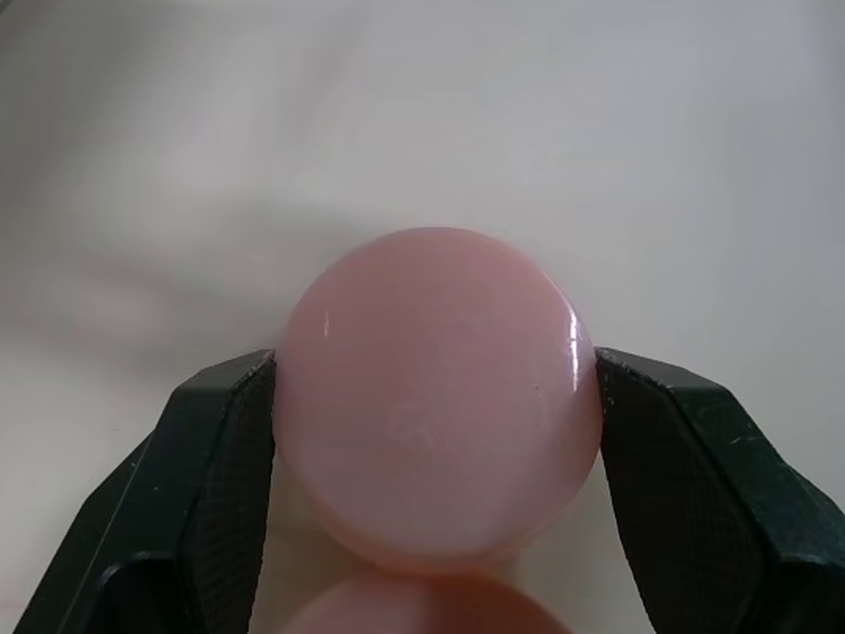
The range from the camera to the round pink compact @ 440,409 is 8.9 centimetres.
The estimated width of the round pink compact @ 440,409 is 4.9 centimetres.
